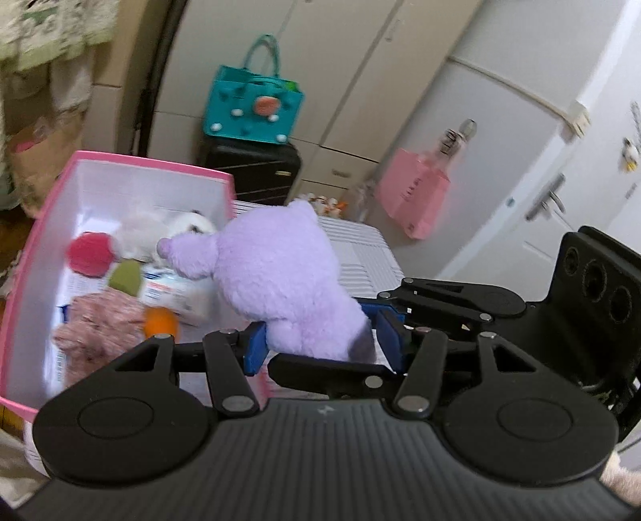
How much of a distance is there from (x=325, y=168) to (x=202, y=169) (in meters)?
1.059

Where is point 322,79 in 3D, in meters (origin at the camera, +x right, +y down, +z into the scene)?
(-0.004, -0.635, 1.010)

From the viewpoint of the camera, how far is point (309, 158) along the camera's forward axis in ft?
4.199

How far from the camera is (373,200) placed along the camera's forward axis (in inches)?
55.17

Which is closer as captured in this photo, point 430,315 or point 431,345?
point 431,345

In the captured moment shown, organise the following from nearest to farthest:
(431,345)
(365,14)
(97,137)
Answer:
(431,345) → (365,14) → (97,137)

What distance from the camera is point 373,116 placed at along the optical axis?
120.4cm

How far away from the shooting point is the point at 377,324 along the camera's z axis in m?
0.145

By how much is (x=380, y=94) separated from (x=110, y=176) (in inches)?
44.33

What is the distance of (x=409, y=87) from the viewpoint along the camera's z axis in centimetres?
113.8

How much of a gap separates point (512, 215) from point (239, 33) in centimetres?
110.7

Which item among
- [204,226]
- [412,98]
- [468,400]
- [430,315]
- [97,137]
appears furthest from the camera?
[412,98]

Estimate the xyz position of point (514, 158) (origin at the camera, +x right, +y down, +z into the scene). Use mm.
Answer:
(624, -292, 804)

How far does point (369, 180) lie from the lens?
1.456 meters

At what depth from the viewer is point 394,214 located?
3.892 ft

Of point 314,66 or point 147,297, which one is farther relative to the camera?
point 314,66

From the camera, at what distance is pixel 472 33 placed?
0.953 m

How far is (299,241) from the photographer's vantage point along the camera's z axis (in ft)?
0.484

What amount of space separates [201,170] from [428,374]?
33.9 cm

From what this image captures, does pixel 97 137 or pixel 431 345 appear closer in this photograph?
pixel 431 345

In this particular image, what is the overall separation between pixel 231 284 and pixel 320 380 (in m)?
0.058

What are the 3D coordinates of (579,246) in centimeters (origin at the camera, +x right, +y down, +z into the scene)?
(13.8, -0.1, 11.7)

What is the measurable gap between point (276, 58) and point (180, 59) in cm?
33.2
